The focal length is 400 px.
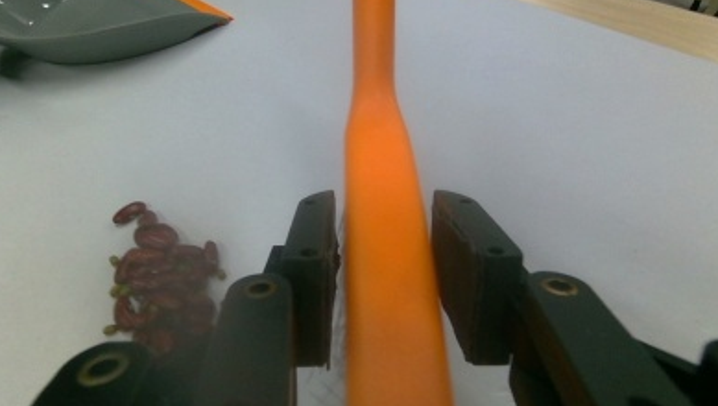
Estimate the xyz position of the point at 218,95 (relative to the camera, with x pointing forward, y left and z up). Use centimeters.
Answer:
(25.6, 9.1, 7.0)

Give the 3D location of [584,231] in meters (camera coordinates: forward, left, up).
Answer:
(0.178, -0.099, -0.013)

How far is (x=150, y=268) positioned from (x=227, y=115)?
10.7 cm

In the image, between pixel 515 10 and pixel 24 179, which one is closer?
pixel 24 179

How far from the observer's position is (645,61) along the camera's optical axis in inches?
9.82

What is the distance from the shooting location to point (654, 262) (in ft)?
0.549

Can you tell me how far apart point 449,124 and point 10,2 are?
0.359 metres

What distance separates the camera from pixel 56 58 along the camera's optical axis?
278 mm

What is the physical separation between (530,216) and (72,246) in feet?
0.710

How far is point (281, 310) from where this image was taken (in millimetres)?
61

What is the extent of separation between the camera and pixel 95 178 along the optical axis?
21.6 cm

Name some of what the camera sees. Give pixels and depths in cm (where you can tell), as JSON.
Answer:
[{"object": "beans", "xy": [155, 277], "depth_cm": 17.4}, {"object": "handle", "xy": [381, 163]}]

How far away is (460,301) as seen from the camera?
81 mm

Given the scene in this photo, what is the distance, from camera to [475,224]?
8.4cm

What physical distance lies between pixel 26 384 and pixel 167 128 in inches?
5.75

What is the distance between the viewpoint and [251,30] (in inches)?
12.04

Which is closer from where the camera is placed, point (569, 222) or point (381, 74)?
point (381, 74)
